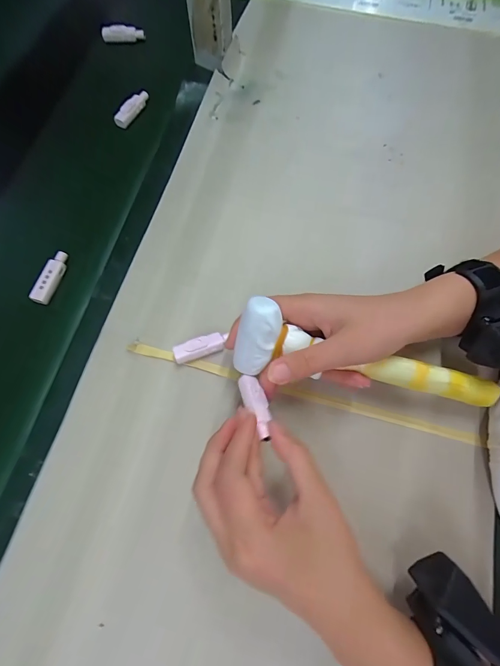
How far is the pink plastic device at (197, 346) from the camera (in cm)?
31.7
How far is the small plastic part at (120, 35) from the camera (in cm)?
47.5
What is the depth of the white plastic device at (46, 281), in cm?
34.5
